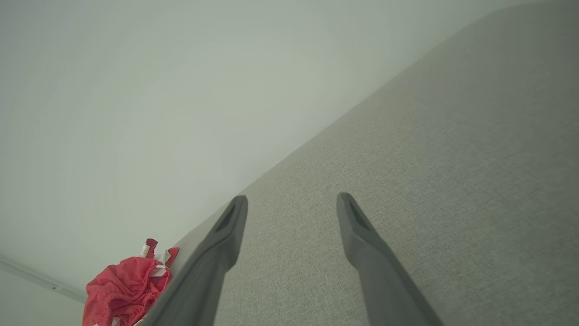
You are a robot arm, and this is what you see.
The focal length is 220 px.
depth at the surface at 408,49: 529 millimetres
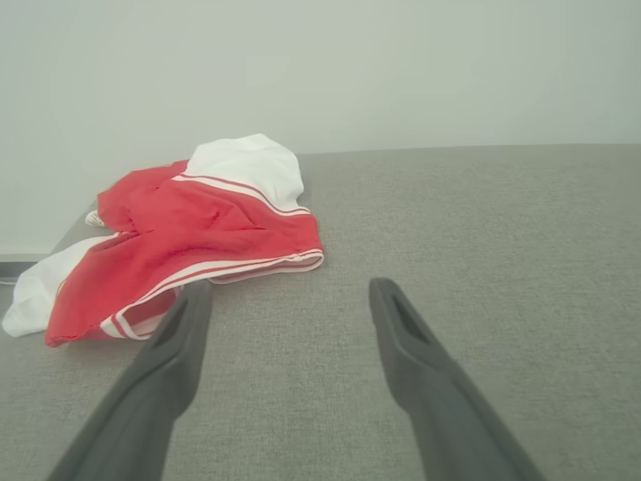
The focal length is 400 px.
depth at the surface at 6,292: 889 millimetres
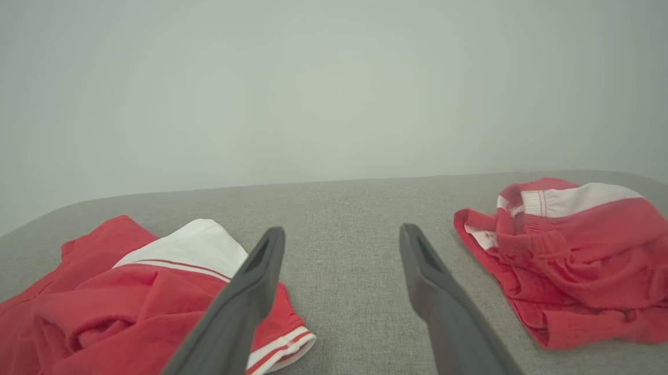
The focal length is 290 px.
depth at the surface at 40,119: 724 millimetres
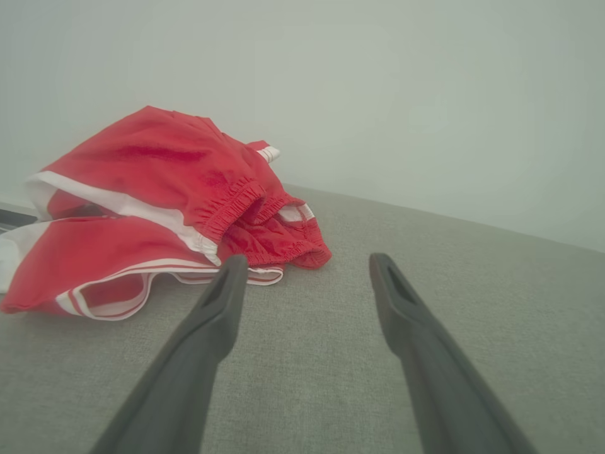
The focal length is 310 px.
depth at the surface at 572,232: 709 millimetres
